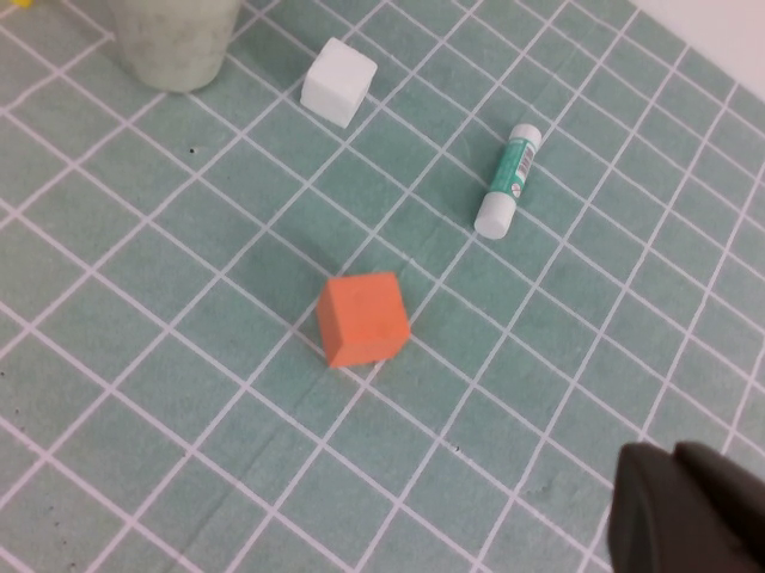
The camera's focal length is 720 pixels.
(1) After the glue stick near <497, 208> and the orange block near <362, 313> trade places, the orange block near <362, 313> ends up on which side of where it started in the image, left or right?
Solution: right
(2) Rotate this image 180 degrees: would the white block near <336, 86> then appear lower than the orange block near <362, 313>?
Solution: yes
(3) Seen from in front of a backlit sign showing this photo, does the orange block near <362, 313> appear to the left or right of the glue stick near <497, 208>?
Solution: left
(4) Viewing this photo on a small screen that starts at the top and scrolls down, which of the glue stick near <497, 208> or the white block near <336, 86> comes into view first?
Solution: the white block
